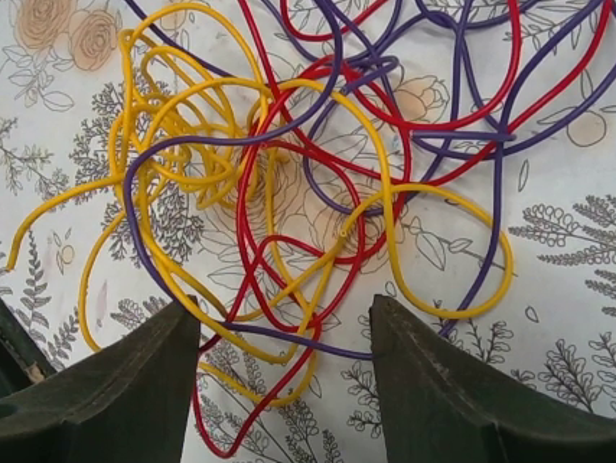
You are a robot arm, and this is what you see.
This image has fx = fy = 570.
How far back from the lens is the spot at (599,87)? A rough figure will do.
Roughly 14 centimetres
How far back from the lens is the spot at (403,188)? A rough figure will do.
Roughly 15 centimetres
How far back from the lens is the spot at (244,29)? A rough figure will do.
Roughly 20 centimetres
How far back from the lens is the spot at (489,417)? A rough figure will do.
Roughly 7 centimetres
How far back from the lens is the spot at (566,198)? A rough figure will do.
Roughly 14 centimetres
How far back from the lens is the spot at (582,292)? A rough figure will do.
Roughly 14 centimetres
